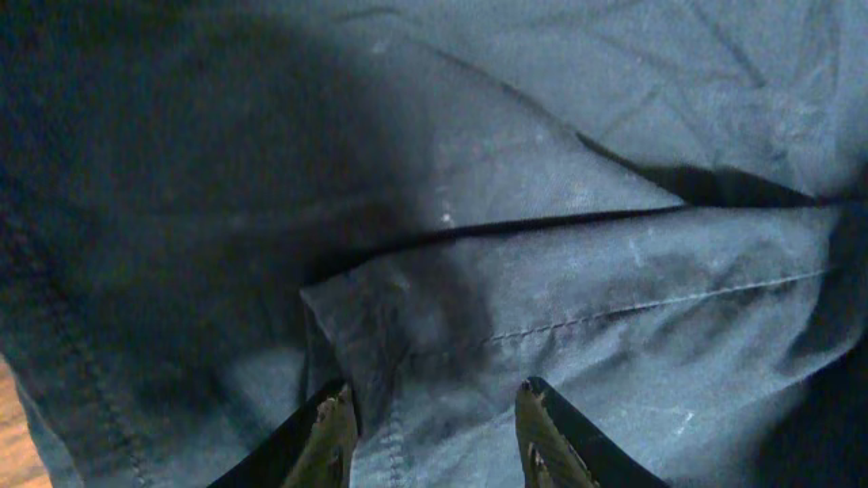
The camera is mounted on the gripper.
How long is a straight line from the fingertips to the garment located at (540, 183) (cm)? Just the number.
7
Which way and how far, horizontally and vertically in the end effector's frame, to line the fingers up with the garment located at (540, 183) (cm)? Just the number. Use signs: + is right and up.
(3, 3)
